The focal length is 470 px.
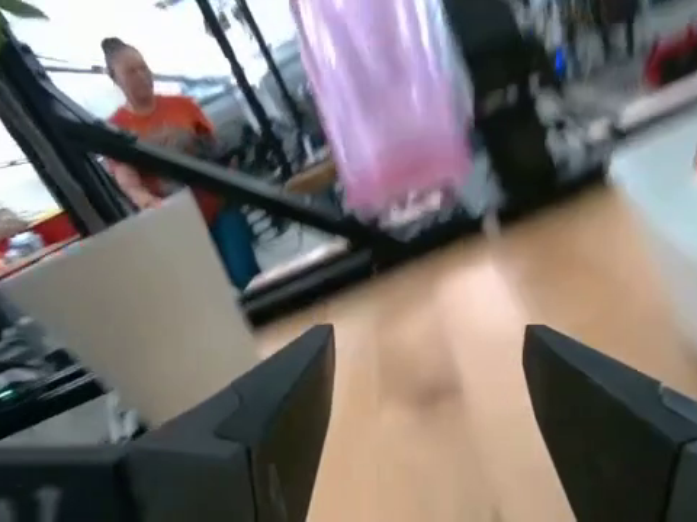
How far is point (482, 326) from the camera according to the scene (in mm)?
271

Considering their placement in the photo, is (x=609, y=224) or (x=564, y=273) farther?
(x=609, y=224)

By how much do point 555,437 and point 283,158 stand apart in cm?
203.9

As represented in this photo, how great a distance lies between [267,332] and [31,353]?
11.43 inches

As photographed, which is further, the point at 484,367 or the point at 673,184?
the point at 484,367

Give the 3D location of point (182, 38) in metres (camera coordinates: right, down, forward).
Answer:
(-1.248, -1.689, 3.655)

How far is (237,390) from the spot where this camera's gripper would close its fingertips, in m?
0.052

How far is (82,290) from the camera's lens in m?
0.291

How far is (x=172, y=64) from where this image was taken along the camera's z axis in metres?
3.698

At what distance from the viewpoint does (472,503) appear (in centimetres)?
16.7

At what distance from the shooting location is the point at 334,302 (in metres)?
0.427

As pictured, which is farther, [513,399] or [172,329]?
[172,329]

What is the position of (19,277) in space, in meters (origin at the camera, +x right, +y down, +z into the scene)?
(-0.189, 0.010, 0.288)

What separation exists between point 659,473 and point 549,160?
14.67 inches

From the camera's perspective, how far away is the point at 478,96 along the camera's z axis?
1.208 ft

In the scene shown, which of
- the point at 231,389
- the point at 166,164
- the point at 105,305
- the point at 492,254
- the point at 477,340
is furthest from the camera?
the point at 166,164

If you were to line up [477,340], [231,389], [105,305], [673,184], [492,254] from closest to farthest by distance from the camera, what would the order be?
[231,389] < [673,184] < [477,340] < [105,305] < [492,254]

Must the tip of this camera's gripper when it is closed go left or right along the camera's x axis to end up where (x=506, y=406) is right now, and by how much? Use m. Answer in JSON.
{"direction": "right", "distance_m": 0.050}

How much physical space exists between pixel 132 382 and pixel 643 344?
305 mm

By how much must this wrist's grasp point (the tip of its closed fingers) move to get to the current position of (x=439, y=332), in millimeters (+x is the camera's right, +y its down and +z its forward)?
(36, 26, 181)

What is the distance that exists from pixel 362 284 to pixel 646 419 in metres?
0.376

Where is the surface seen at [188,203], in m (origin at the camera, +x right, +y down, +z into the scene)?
(-0.109, -0.039, 0.331)

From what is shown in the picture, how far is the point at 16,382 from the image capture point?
1.704 feet

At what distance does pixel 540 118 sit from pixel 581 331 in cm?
22.4

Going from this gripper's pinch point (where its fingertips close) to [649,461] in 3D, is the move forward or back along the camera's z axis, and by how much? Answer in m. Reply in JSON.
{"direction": "back", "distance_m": 0.048}

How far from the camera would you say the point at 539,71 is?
1.165 feet

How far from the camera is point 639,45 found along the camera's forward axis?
4.600m
